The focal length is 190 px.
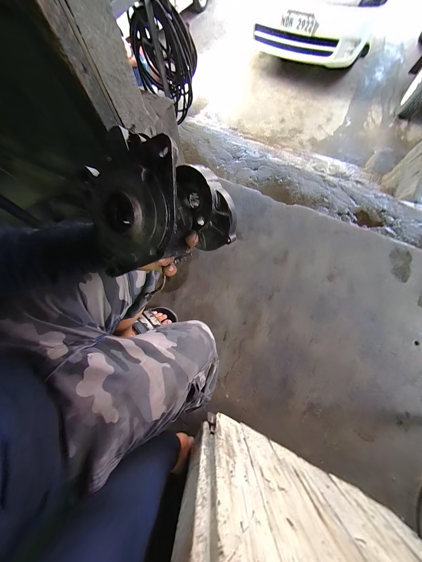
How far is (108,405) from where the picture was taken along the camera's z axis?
1.064ft

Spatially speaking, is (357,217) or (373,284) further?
(357,217)

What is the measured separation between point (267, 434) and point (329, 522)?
0.246 metres

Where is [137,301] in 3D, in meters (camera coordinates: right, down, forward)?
(-0.158, 0.044, 0.401)

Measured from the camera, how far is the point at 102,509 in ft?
0.803

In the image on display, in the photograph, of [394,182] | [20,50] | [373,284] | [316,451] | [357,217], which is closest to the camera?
[20,50]

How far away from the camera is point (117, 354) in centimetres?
36.5

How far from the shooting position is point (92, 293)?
1.109ft

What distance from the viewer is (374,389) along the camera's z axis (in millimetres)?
620

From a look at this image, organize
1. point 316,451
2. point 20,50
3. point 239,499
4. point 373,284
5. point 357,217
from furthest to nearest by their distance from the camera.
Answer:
point 357,217, point 373,284, point 316,451, point 20,50, point 239,499

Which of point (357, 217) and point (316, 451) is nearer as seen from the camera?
point (316, 451)

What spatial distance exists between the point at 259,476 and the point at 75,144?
46.86 inches

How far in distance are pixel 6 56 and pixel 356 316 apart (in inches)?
50.50

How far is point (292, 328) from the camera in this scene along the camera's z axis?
27.05 inches

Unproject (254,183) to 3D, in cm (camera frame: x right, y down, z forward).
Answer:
(27.6, -62.1, 119.3)

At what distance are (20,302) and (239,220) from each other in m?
0.739

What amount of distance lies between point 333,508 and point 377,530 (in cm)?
10.3

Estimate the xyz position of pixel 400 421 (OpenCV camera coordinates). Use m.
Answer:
(0.605, 0.449, 0.598)

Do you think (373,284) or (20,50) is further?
(373,284)

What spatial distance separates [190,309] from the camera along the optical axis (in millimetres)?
722

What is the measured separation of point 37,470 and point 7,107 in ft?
3.534

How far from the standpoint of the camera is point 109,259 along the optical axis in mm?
227

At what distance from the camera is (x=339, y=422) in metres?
0.598
